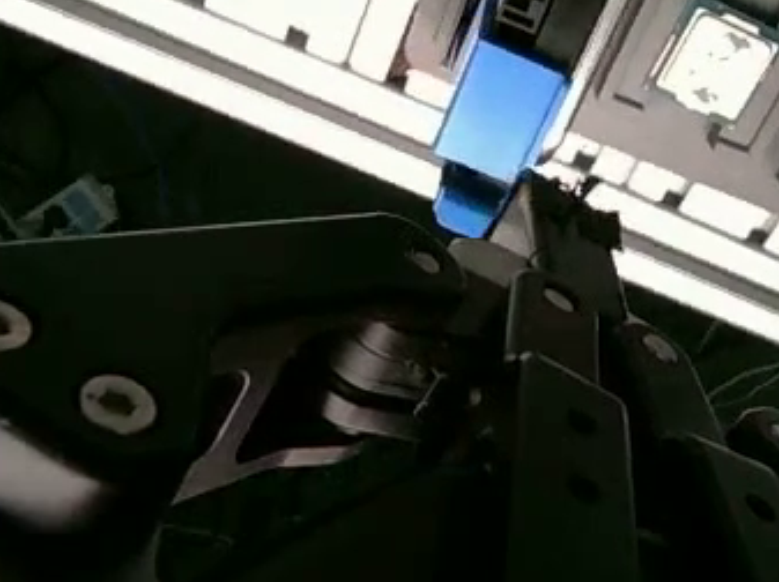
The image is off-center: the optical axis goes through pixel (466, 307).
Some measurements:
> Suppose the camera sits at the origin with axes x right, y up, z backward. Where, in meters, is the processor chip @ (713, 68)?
(0.086, 0.084, -0.319)
